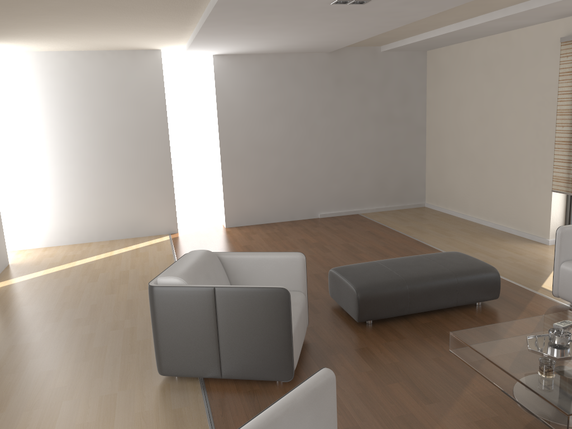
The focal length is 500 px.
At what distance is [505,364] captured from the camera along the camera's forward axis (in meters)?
2.64

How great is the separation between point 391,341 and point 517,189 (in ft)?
11.8

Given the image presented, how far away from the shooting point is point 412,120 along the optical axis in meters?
8.00

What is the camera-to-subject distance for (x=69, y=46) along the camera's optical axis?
6.13 meters

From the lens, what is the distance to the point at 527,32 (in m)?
5.81

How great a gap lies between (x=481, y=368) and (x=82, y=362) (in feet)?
8.70

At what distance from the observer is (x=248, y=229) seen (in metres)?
7.30

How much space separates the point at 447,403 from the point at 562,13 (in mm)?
4248

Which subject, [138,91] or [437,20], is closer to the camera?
[437,20]

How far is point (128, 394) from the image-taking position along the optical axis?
308cm

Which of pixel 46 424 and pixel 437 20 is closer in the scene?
pixel 46 424

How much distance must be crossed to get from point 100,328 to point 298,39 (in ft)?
12.9

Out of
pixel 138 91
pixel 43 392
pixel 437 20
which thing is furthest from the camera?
pixel 138 91

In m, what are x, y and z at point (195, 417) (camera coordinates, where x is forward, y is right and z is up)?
(2.81, -0.51, -1.15)

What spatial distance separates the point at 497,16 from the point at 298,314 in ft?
12.8

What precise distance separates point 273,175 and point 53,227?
3.19 meters

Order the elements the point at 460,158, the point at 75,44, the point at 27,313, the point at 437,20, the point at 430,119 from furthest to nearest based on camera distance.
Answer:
the point at 430,119 → the point at 460,158 → the point at 75,44 → the point at 437,20 → the point at 27,313

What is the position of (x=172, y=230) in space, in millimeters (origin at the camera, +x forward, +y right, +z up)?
(7284, -1671, -242)

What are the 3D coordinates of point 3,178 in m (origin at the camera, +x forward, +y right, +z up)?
(6.55, -3.74, 0.48)

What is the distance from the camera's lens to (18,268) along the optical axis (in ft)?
19.4

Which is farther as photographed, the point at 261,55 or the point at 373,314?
the point at 261,55

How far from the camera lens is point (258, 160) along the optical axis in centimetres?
744

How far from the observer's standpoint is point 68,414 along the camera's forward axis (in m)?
2.89
